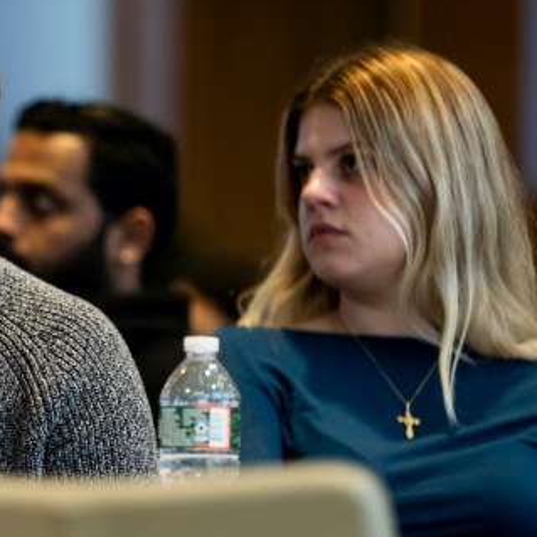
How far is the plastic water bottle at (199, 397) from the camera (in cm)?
548.8
